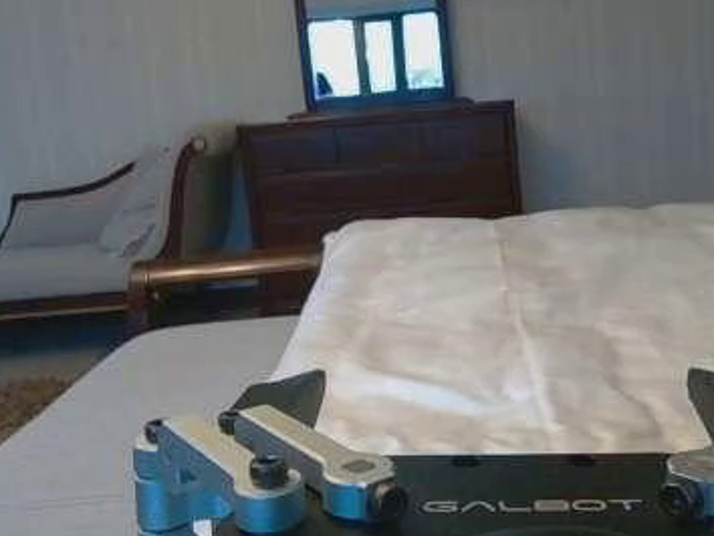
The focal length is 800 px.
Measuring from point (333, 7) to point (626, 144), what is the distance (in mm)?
1533

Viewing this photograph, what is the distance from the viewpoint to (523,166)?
12.318 feet

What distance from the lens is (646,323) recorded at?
0.907 metres

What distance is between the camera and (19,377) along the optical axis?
3.241 m

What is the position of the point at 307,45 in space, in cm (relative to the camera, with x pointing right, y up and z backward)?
(-22.4, 103.3, -368.0)

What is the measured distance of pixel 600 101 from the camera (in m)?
3.660

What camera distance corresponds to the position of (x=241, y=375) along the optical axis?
1486mm

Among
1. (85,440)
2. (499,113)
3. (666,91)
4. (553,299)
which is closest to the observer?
(553,299)

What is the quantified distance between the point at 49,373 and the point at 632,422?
2.950m

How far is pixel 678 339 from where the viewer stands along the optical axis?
2.762 feet

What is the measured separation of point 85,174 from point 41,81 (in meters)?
0.472

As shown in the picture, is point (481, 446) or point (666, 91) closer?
point (481, 446)

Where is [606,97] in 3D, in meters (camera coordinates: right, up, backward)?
(1.191, 0.815, -3.654)

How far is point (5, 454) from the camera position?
1273mm

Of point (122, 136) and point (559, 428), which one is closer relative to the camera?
point (559, 428)

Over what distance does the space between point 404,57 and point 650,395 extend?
315.6cm

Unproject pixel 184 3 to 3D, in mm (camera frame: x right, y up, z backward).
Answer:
(-791, 1230, -3729)

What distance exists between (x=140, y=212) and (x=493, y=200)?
4.777 feet

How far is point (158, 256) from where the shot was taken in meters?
3.206

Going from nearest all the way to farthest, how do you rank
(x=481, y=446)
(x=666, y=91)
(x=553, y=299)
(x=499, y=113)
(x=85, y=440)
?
1. (x=481, y=446)
2. (x=553, y=299)
3. (x=85, y=440)
4. (x=499, y=113)
5. (x=666, y=91)

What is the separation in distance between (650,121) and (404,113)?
127.5 cm

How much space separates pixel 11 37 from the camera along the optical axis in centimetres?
384.1
